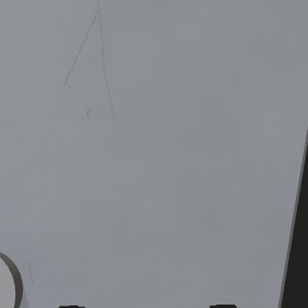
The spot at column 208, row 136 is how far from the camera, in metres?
0.151
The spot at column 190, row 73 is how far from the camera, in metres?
0.155
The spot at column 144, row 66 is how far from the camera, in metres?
0.152
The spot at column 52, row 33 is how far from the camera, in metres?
0.148
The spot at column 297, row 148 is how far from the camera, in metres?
0.157
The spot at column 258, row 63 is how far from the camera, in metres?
0.162
